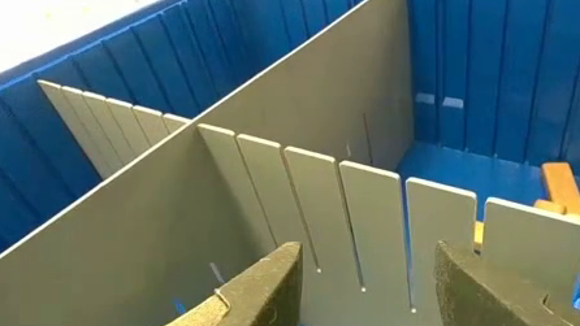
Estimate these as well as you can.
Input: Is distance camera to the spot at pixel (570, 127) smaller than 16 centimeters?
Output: No.
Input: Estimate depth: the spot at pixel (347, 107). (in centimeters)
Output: 32.2 centimeters.
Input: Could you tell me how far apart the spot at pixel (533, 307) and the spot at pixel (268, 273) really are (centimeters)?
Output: 4.8 centimeters.
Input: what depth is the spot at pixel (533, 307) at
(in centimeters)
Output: 6.5 centimeters.
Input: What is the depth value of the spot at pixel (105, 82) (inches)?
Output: 14.9 inches.
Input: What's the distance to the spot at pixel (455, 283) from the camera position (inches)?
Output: 3.4 inches.
